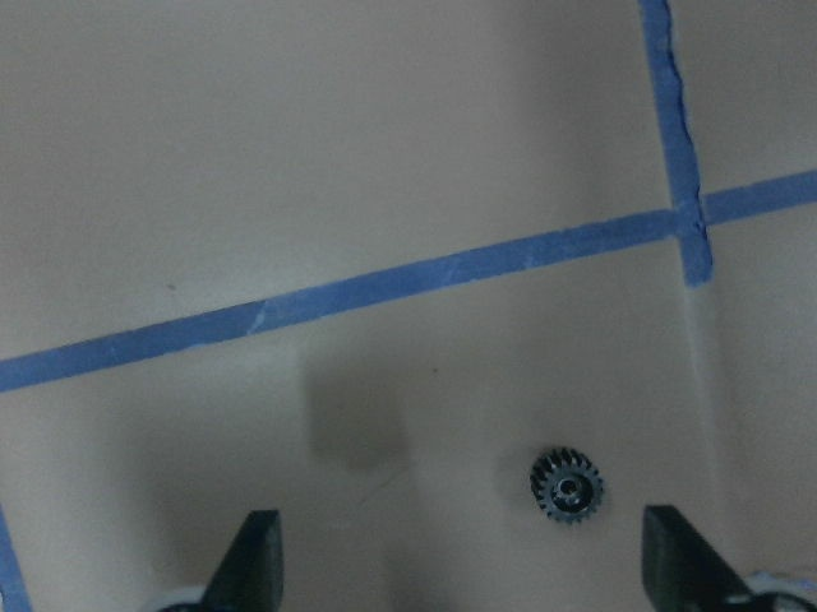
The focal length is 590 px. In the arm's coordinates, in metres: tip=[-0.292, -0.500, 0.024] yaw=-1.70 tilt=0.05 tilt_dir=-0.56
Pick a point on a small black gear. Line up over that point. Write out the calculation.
Small black gear: at (566, 483)
Spot straight below the gripper: (448, 477)
Error right in the picture ≈ 0.038 m
Error up in the picture ≈ -0.002 m
Picture right, in the arm's axes = (cos(yaw), sin(yaw)) = (cos(-1.70), sin(-1.70)) = (-0.129, -0.992)
Picture up, in the arm's axes = (-sin(yaw), cos(yaw)) = (0.992, -0.129)
Move = error right × picture right + error up × picture up = 0.038 × (-0.129, -0.992) + (-0.002) × (0.992, -0.129) = (-0.007, -0.037) m
Goal = tip + move = (-0.292, -0.500) + (-0.007, -0.037) = (-0.299, -0.537) m
Length of the move = √((-0.007)² + (-0.037)²) = 0.038 m
Already lined up (within 0.02 m)? 0.038 ≥ 0.02, so no
